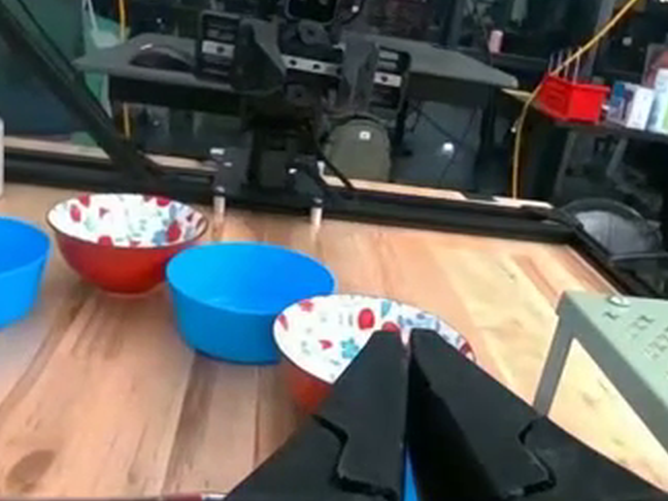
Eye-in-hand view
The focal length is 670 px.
> What's the depth of the spot at pixel x=541, y=99 in this frame? (in m)
The depth is 2.698 m.
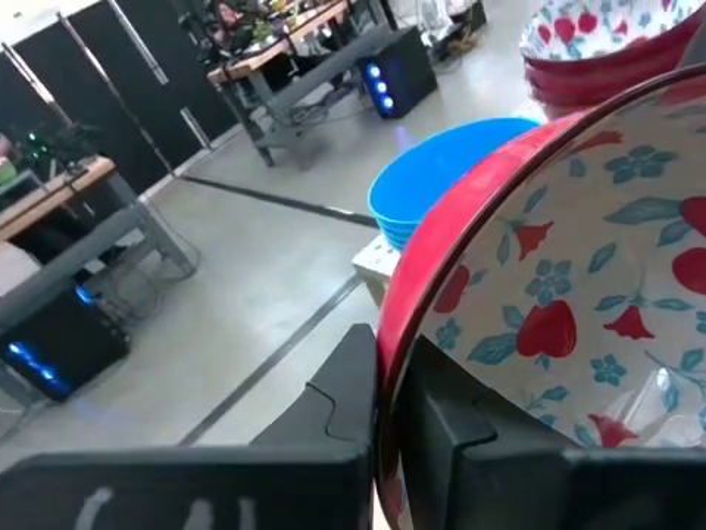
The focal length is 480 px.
> What's the depth of the spot at pixel x=40, y=336 in this frame? (in m)
The depth is 2.302 m.
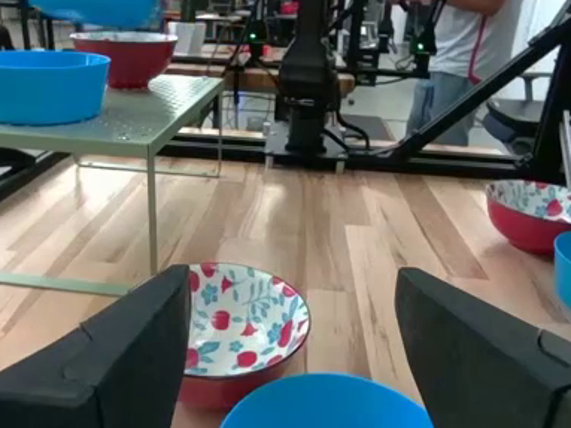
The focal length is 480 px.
> What's the depth of the spot at pixel x=468, y=231 in this frame? (in m)
The depth is 0.577 m.
